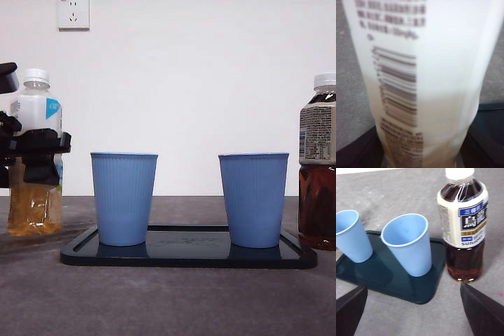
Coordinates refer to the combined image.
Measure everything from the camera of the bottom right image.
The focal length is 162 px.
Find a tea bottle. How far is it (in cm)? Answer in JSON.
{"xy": [463, 224], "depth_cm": 20.0}
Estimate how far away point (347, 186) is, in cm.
74.1
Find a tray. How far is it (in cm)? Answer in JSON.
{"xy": [385, 274], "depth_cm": 35.2}
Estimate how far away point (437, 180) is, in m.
0.580
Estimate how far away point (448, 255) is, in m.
0.272
